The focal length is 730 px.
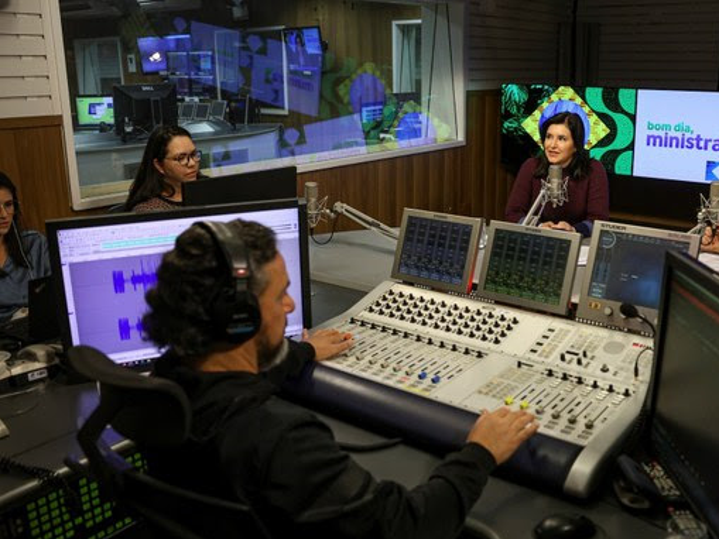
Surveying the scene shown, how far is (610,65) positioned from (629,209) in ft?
6.35

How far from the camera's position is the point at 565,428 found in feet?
4.54

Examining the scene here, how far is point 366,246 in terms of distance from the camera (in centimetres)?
319

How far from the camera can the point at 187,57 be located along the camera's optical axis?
4.95 m

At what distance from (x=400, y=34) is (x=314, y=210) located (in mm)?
3919

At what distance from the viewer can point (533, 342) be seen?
1759mm

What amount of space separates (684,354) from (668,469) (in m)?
0.22

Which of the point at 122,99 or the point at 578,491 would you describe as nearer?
the point at 578,491

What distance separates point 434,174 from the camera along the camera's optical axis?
6401mm

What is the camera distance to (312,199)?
117 inches

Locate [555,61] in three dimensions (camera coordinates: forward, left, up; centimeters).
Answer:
(763, -210, 223)

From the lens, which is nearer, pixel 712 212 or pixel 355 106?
pixel 712 212

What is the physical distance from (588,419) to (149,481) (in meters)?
0.81

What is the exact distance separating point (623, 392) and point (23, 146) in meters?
3.23

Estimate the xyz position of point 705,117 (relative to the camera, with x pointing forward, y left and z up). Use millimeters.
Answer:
(5563, -2754, 1211)

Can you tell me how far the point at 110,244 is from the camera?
1841 millimetres

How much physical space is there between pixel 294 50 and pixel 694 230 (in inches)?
158

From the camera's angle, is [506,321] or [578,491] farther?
[506,321]

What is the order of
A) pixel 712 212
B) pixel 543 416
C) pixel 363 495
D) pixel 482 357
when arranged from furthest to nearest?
pixel 712 212
pixel 482 357
pixel 543 416
pixel 363 495

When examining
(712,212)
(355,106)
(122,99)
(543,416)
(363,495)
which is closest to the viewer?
(363,495)

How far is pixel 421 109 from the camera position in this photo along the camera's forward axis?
657 cm

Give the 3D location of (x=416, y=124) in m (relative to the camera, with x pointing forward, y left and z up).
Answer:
(6.52, -0.51, 1.30)

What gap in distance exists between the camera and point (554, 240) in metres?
1.91
